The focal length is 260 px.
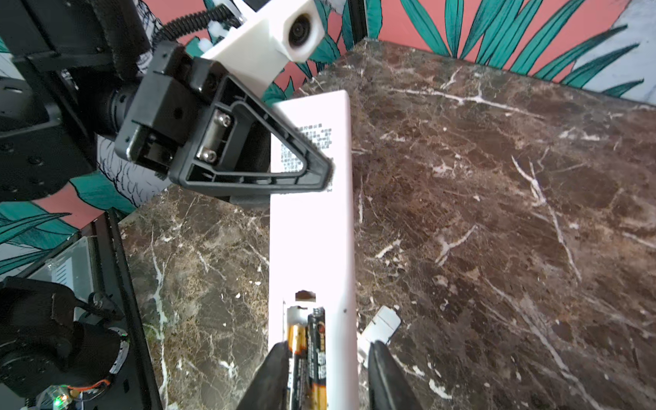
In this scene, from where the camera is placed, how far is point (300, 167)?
147mm

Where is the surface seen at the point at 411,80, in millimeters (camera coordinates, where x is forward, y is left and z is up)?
(521, -170, 235)

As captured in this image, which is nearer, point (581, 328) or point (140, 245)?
point (581, 328)

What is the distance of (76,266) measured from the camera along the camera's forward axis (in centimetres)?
46.3

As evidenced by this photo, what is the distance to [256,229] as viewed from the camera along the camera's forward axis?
40.8 centimetres

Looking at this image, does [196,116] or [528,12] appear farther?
[528,12]

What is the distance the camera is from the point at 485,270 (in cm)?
29.1

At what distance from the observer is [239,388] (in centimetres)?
28.7

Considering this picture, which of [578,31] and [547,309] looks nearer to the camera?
[547,309]

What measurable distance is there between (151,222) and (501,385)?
56.9 centimetres

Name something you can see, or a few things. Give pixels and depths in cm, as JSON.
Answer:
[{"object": "remote control", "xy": [311, 241], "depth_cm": 13.9}, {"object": "batteries", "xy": [317, 348], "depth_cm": 12.8}]

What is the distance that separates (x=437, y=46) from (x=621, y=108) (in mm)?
339

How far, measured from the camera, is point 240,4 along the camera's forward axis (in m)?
0.17

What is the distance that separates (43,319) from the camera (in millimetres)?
247

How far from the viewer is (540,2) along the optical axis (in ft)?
1.34

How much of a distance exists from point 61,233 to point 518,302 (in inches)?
30.46

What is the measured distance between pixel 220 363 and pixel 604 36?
67.6 centimetres

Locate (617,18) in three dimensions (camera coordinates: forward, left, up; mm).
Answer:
(359, -398, 241)
